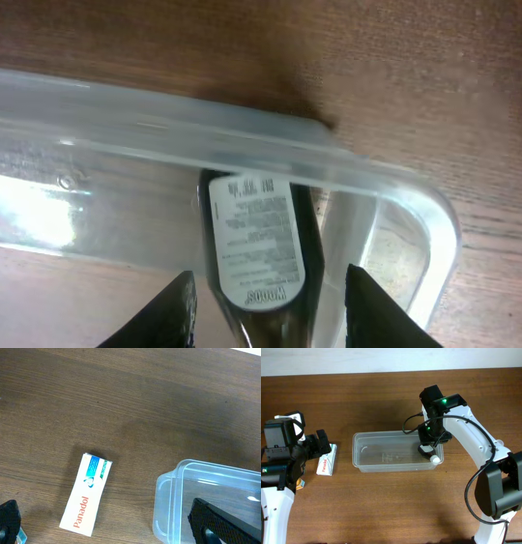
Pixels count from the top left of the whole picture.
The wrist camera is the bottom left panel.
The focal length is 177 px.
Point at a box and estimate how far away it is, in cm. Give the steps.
Location: (86, 494)
Endpoints: (74, 532), (97, 456)
Apparent size = √((97 - 74)² + (532 - 456)²) = 79 px
True size ≈ 12.2 cm
Depth = focal length · true size / apparent size = 177 · 12.2 / 79 = 27.3 cm
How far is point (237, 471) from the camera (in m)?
0.252
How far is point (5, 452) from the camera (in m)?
0.309
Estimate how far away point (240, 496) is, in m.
0.348
